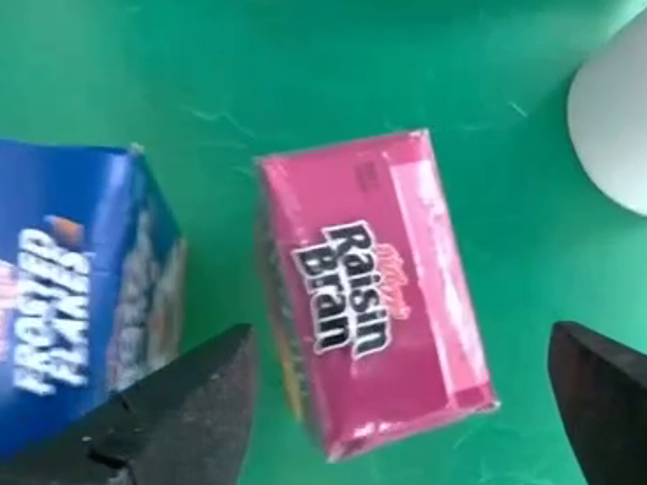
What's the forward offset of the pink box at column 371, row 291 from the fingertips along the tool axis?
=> 2.2 cm
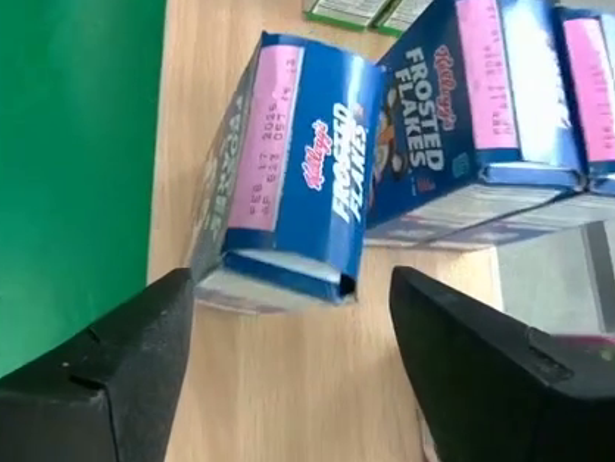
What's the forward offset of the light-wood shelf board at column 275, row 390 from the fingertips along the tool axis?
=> 9.1 cm
